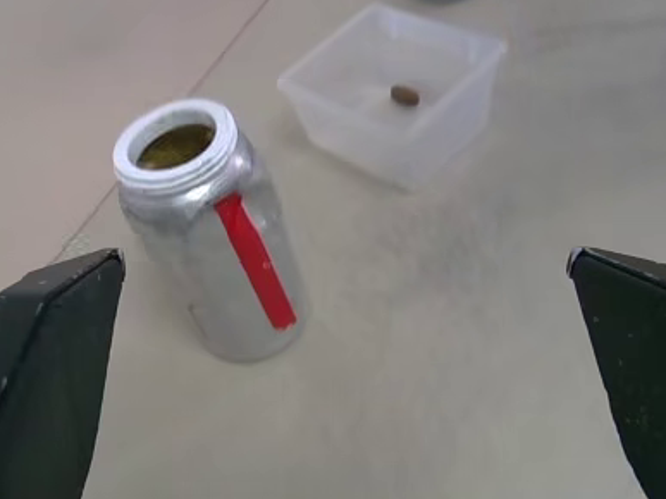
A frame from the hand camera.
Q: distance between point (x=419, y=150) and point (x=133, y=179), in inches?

About 5.5 inches.

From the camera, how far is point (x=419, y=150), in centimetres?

About 31.1 centimetres.

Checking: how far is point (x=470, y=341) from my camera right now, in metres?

About 0.269 metres.

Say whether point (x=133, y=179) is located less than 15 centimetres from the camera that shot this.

Nope.

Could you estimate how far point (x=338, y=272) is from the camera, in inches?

About 11.8 inches.

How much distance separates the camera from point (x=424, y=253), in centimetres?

About 29.9 centimetres.

